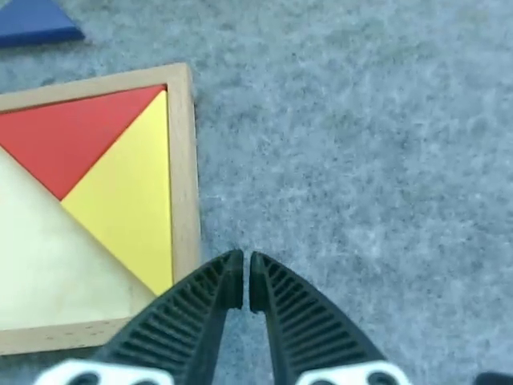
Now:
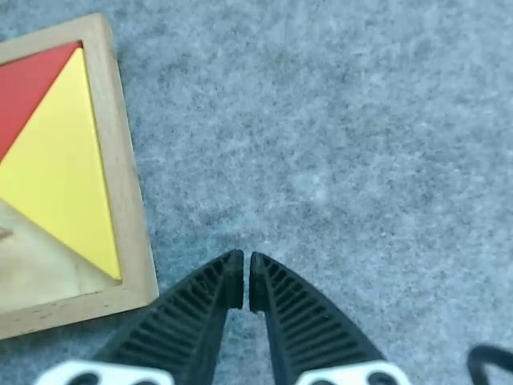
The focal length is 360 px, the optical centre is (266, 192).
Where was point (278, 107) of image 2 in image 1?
[338, 163]
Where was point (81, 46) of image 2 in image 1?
[165, 89]
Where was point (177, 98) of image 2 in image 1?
[244, 143]
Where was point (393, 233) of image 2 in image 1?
[440, 296]
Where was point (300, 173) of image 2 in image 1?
[355, 227]
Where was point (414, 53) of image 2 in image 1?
[471, 130]
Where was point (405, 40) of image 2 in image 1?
[463, 117]
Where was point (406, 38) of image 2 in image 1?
[465, 115]
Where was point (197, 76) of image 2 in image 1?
[265, 126]
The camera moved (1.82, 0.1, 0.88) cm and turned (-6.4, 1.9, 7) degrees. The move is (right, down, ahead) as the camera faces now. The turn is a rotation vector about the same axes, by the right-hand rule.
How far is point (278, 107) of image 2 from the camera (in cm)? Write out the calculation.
Same point in image 1: (338, 163)
Lens distortion: small
With the camera's turn undone = (338, 163) rotated by (6.4, -1.9, -7) degrees = (320, 114)
Disparity in x = 320 - 278 = 42 px
Pixels from centre = 320 - 266 = 54 px
Depth = (focal length · move right - pixels from centre · move ahead) / disparity = (360 · 1.82 - 54 · 0.88) / 42 = (655.2 - 47.52) / 42 = 607.68 / 42 = 14.5 cm
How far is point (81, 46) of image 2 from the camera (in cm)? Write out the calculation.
Same point in image 1: (165, 89)
Lens distortion: small
With the camera's turn undone = (165, 89) rotated by (6.4, -1.9, -7) degrees = (133, 57)
Disparity in x = 133 - 81 = 52 px
Pixels from centre = 133 - 266 = -133 px
Depth = (focal length · move right - pixels from centre · move ahead) / disparity = (360 · 1.82 - (-133) · 0.88) / 52 = (655.2 - (-117.04)) / 52 = 772.24 / 52 = 14.9 cm
